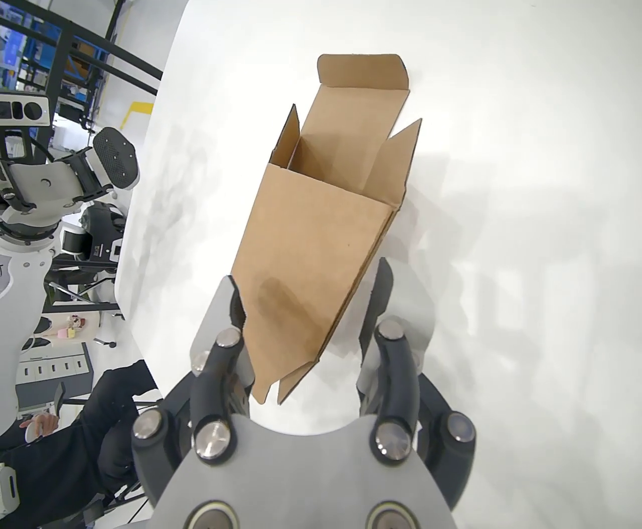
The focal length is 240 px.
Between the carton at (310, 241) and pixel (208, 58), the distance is 0.36 meters.
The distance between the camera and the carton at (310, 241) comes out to 0.13 meters.
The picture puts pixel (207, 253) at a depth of 0.30 meters.
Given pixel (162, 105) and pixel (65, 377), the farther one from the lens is pixel (65, 377).
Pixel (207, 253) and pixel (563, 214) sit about 0.31 meters from each other.
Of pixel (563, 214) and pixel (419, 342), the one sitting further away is pixel (563, 214).
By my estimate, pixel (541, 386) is 0.11 meters from the camera.
